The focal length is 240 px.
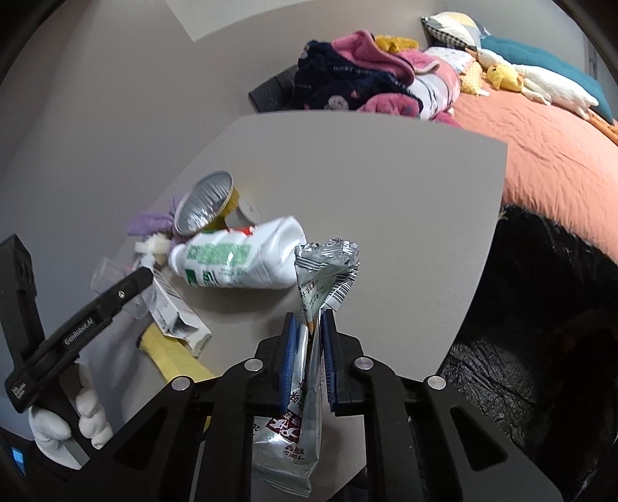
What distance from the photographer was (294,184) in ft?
0.77

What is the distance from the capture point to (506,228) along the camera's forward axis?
0.777 feet

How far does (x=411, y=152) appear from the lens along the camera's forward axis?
0.20 meters

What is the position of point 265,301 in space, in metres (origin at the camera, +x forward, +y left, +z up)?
(0.177, 0.035, -0.032)

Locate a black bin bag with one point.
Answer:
(541, 309)

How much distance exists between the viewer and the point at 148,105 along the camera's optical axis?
27.9cm

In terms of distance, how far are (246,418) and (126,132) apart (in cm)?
46.1

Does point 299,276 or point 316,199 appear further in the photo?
point 316,199

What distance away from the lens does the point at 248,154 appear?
314mm

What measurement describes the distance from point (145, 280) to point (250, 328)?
0.10 meters

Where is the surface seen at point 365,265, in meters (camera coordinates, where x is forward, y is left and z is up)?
(0.162, -0.038, -0.004)

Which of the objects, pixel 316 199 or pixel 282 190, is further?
pixel 282 190

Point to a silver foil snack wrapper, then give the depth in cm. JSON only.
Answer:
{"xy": [324, 266], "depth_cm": 12.0}

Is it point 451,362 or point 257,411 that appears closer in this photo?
point 257,411

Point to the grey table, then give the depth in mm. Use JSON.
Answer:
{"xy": [386, 185], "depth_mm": 192}

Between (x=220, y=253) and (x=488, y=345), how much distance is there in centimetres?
43.8

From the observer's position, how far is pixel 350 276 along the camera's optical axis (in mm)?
121

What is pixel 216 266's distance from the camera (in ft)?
0.52

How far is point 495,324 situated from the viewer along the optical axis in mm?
317

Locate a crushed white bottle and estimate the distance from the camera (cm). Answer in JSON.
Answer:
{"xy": [240, 258], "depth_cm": 15.3}

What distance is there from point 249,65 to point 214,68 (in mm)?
88
